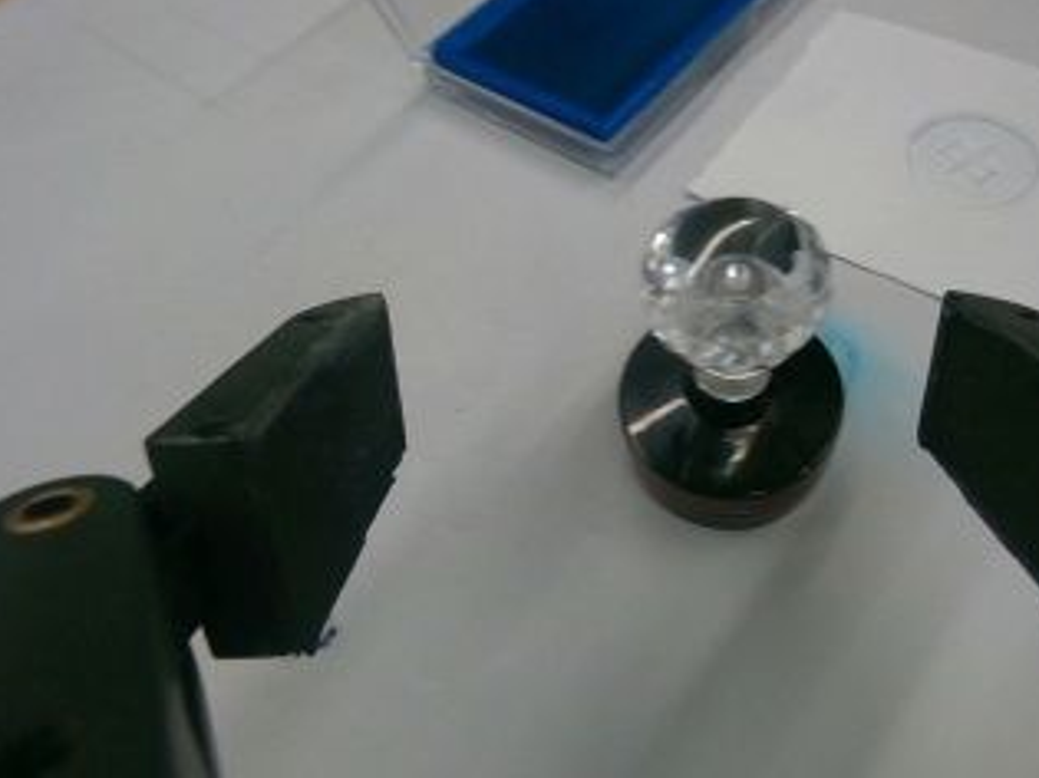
width of the faceted crystal knob near column 737, row 258 in scene ... 3.2 cm
straight-line distance the white paper sheet near column 1014, row 182 to the faceted crystal knob near column 737, row 258 ... 14.3 cm
measured depth of the faceted crystal knob near column 737, row 258 ... 12.3 cm
